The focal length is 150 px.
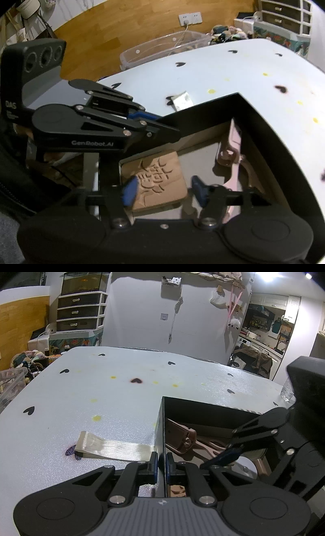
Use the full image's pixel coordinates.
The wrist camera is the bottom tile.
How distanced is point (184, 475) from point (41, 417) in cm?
27.5

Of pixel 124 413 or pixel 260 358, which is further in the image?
pixel 260 358

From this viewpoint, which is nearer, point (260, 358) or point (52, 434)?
point (52, 434)

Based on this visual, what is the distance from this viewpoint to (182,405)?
22.1 centimetres

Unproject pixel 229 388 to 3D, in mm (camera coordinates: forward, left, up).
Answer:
(458, -219, 103)

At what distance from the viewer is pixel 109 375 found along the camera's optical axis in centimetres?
37.1

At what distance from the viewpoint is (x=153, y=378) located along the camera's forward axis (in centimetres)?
39.9

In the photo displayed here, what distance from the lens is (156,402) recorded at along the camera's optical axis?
0.321 m

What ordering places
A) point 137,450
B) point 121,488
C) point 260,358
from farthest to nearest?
point 260,358, point 137,450, point 121,488

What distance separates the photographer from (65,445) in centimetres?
19.3

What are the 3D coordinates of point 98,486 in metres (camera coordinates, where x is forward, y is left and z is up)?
(0.067, 0.032, -0.034)

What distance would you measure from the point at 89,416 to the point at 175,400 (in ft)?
0.505

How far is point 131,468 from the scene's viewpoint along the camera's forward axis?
90 millimetres

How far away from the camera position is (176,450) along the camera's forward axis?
0.733ft

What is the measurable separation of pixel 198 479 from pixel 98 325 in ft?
3.748

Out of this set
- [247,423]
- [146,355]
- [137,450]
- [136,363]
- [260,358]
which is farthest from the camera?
[260,358]

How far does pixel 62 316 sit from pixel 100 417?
1.013 meters

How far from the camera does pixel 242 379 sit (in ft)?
1.841

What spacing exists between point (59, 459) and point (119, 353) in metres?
0.447

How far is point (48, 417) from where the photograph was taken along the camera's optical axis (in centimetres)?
22.2

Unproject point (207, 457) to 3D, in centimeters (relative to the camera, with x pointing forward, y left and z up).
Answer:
(22.9, -7.1, -5.9)

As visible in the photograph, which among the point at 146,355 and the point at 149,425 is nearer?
the point at 149,425

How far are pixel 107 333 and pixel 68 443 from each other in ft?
3.760
